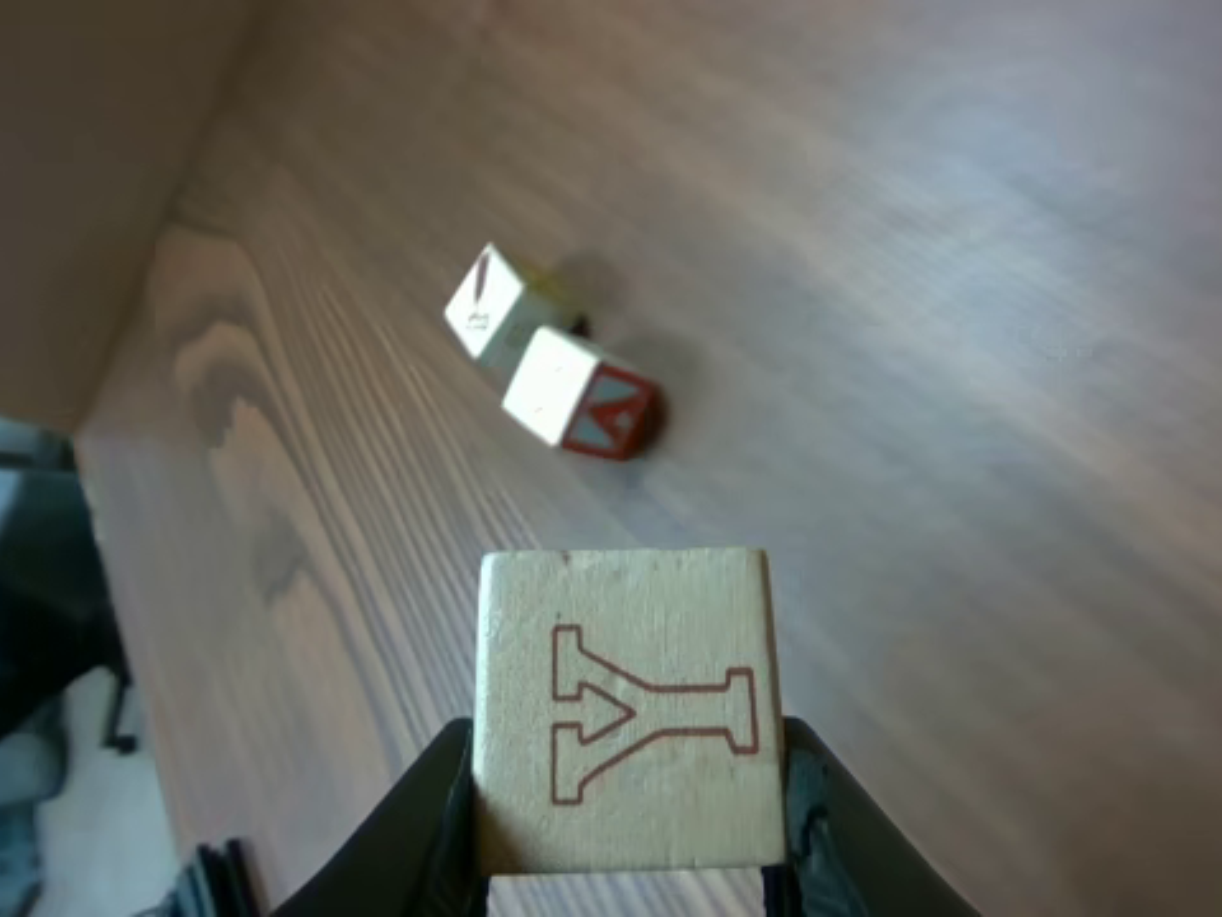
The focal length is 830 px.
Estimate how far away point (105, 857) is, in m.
2.215
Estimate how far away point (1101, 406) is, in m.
0.181
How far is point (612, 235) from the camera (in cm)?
28.7
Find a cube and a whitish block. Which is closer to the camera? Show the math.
Cube: pixel (579, 398), depth ~ 24.3 cm
Whitish block: pixel (630, 755), depth ~ 8.1 cm
Depths: 8.1 < 24.3
Closer: whitish block
